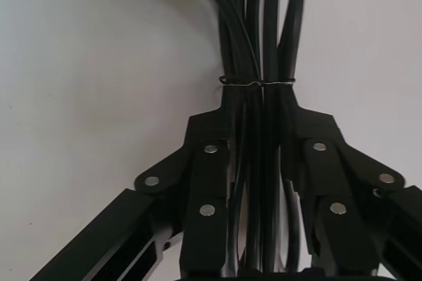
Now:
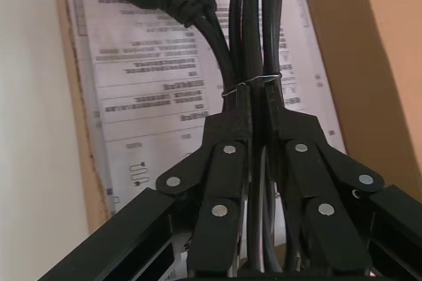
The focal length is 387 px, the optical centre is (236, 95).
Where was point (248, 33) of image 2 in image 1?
moved
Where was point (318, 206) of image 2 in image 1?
on the gripper
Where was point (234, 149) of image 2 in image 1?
on the gripper
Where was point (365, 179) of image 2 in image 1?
on the gripper
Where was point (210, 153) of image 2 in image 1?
on the gripper
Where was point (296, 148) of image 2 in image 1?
on the gripper
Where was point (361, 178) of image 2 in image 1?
on the gripper
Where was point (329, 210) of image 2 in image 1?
on the gripper
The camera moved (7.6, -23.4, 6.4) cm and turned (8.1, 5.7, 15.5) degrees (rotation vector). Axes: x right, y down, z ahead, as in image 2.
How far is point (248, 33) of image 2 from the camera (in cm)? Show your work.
In image 1: it moved, so can't triangulate
Depth ≈ 15.0 cm
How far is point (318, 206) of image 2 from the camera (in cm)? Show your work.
In image 1: it moves with the camera, so can't triangulate
Depth ≈ 9.0 cm
